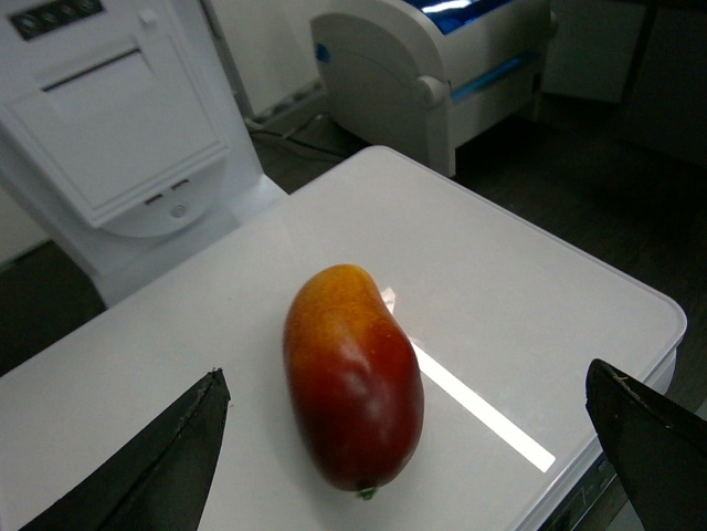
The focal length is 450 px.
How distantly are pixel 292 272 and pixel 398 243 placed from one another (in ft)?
0.262

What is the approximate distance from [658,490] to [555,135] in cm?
51.4

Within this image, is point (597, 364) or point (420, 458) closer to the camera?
point (597, 364)

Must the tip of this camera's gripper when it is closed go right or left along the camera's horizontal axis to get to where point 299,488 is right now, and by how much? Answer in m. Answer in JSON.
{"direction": "left", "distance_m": 0.039}

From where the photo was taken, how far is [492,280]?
28.9 centimetres

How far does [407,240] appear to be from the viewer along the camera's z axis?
327 millimetres

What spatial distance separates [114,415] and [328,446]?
15.8 cm

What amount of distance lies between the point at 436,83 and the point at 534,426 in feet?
0.963

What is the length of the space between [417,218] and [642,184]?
10.55 inches

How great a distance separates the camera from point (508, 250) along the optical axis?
0.998 ft

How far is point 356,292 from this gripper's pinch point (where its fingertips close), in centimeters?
13.1

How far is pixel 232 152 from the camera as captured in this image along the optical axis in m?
0.393

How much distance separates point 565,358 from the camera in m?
0.244

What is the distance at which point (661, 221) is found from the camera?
0.410m

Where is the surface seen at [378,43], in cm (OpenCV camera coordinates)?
(1.4, -21.3, 40.8)

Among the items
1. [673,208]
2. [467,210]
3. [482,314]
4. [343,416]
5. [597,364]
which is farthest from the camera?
[673,208]

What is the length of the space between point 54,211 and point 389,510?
31.3 cm

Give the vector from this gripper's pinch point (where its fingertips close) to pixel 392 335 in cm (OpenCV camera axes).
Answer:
(0.5, 0.6, 11.0)

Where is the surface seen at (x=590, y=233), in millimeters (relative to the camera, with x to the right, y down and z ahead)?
(212, -39, 414)

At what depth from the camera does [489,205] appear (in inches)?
13.31

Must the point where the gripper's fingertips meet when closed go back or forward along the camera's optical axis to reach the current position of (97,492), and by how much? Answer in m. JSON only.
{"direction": "back", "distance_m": 0.034}

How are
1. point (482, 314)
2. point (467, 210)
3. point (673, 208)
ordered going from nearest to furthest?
point (482, 314)
point (467, 210)
point (673, 208)

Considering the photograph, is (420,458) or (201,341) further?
(201,341)

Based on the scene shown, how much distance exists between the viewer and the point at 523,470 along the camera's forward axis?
0.678 ft

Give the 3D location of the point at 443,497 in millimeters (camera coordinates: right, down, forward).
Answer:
(37, 102, 205)

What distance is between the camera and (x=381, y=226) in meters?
0.342
